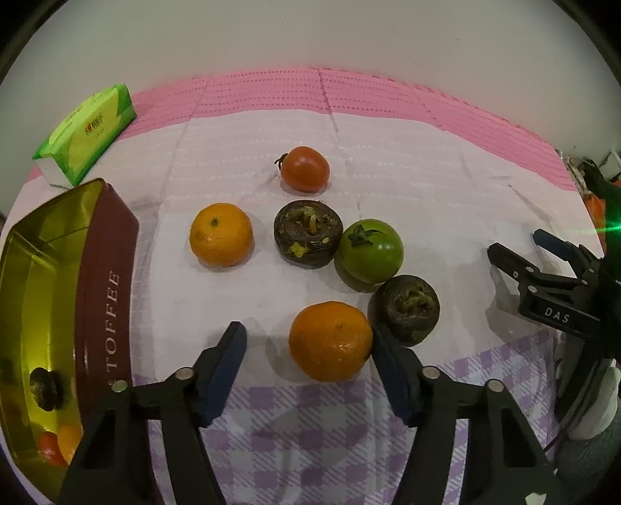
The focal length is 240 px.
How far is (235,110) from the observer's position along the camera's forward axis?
21.6 centimetres

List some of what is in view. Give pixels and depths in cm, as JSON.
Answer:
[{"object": "dark wrinkled fruit", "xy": [405, 309], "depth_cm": 11.5}]

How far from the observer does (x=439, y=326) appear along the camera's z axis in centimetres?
13.7

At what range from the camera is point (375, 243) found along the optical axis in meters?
0.119

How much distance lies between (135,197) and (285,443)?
21.3cm

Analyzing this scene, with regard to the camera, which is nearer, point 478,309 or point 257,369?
point 257,369

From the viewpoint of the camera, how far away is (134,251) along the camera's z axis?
0.139 m

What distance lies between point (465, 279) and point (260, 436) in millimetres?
172

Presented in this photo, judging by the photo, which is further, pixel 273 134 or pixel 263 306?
pixel 273 134

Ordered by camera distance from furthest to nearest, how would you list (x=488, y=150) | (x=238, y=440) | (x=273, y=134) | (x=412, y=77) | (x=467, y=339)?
1. (x=412, y=77)
2. (x=488, y=150)
3. (x=273, y=134)
4. (x=467, y=339)
5. (x=238, y=440)

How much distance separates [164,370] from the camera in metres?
0.112

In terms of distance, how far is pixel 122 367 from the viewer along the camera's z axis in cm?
10.0

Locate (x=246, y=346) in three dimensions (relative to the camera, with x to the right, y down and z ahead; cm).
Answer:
(-3.5, 4.5, 12.4)

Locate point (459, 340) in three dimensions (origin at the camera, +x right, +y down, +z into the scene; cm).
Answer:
(10.2, 5.2, 13.3)

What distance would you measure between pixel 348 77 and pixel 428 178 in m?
0.215

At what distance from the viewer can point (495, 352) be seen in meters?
0.130

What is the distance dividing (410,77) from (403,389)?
1.418 ft

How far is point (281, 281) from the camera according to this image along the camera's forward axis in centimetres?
14.2
